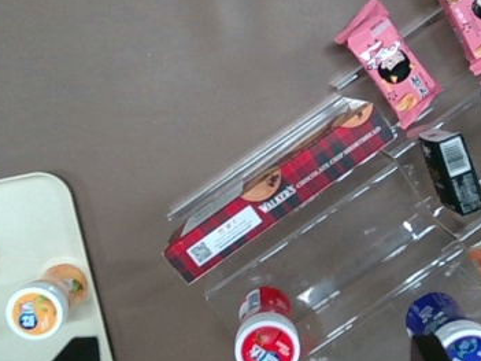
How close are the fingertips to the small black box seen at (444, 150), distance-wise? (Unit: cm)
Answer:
34.0
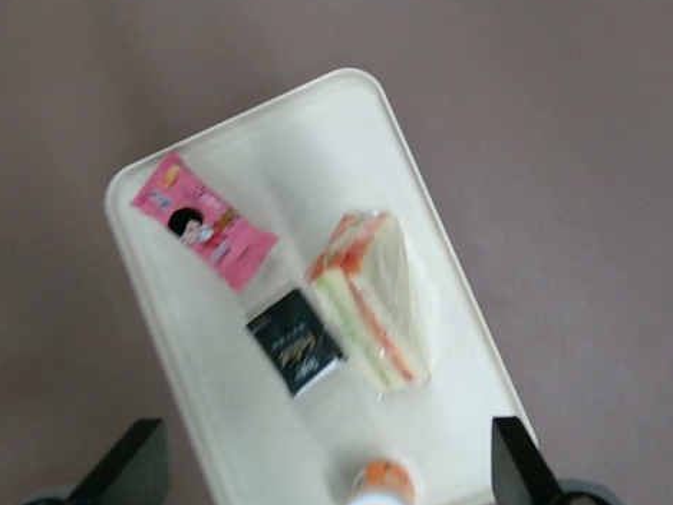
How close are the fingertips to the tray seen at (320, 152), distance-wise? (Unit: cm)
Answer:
35.0
